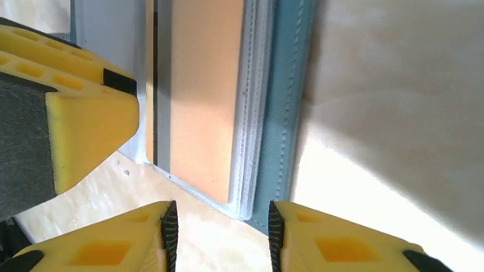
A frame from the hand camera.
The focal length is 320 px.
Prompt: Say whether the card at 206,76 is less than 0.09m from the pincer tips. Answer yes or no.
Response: Yes

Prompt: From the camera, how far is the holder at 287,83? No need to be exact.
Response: 0.11m from the camera.

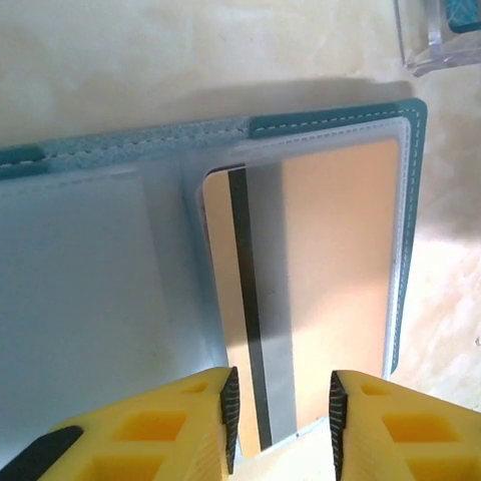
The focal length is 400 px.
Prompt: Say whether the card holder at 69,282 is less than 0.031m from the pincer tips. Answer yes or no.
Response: No

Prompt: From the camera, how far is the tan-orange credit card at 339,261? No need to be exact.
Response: 0.10m from the camera.

